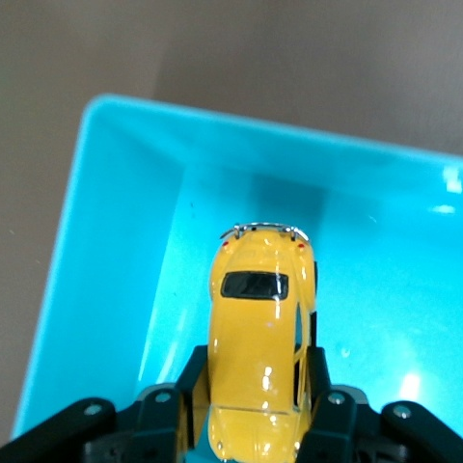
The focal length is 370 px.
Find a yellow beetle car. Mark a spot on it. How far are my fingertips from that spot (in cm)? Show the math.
Where the fingertips would meet: pixel (261, 369), depth ≈ 16.4 cm
Yellow beetle car: pixel (262, 275), depth ≈ 14.7 cm
Forward = object depth − fingertip depth = 14.7 − 16.4 = -1.7 cm
Right of the fingertips ≈ 0.2 cm
Down from the fingertips ≈ -4.3 cm
Straight-line distance = √(forward² + right² + down²) = √((-1.7)² + 0.2² + (-4.3)²) = 4.6 cm
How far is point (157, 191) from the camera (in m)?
0.267
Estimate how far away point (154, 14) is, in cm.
30.4
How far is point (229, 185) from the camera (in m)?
0.285
